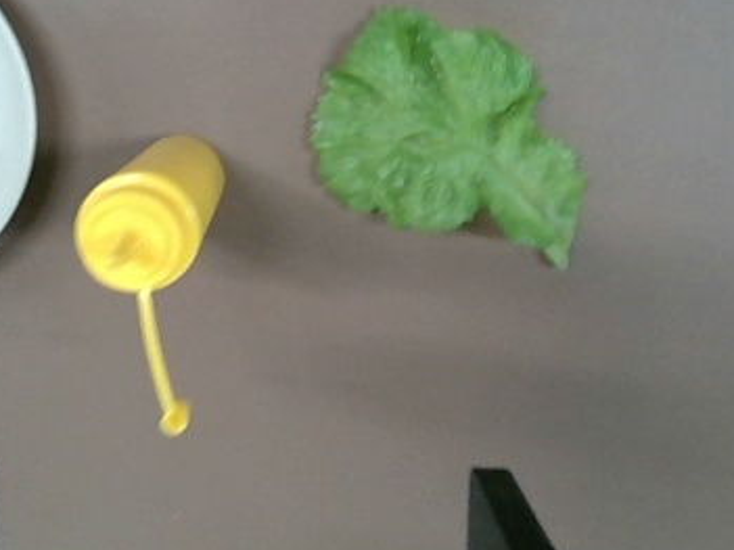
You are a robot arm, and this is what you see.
sideways move to the lettuce near (448, 132) (millimeters; count right as positive): +96
the lettuce near (448, 132) distance along gripper axis (millimeters): 272
up-down alignment to the lettuce near (448, 132), tool frame (millimeters; use signs: + is up): +60
